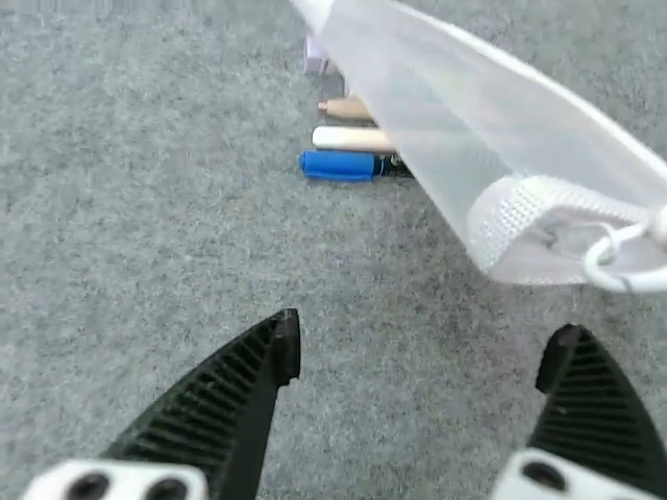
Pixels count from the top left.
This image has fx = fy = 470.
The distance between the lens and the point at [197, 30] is 10.6 in.
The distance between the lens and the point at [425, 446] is 9.3 in.
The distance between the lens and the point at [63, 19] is 10.1 in.
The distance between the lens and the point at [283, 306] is 9.5 in.
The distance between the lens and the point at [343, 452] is 9.0 in.
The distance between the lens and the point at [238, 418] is 3.5 in.
